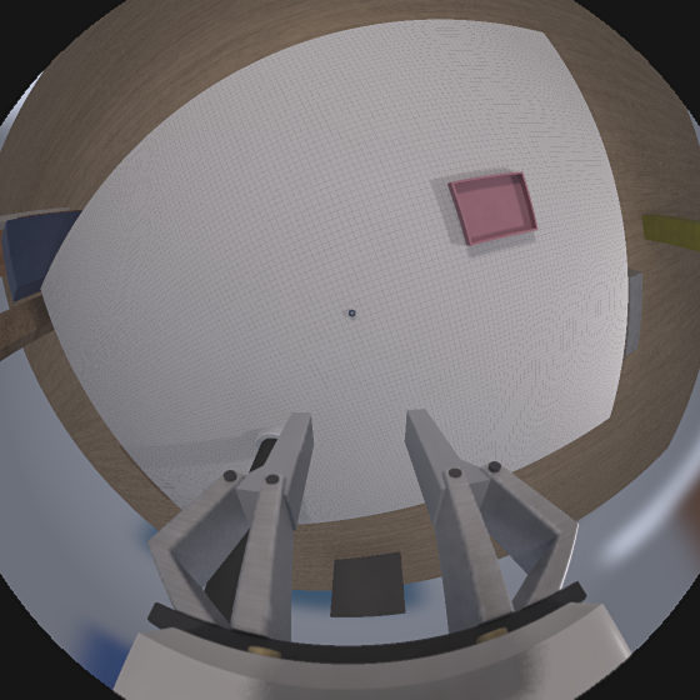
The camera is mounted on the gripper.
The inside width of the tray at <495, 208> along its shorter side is 8.9 cm.
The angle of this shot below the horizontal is 66°.
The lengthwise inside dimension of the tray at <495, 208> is 12.4 cm.
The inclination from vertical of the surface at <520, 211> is 89°.
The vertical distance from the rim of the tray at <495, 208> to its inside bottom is 1.2 cm.
